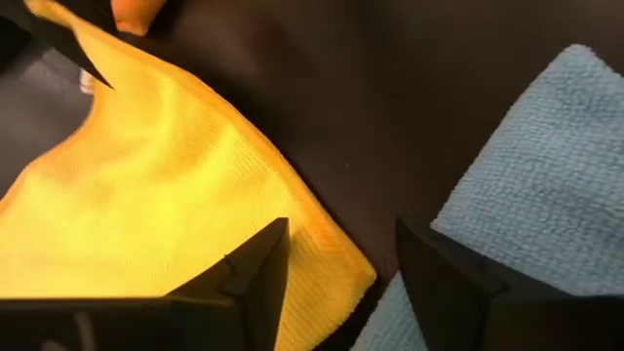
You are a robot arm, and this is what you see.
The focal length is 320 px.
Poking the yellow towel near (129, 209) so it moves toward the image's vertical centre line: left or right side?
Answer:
left
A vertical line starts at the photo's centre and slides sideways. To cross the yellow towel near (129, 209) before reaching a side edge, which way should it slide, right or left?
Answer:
left
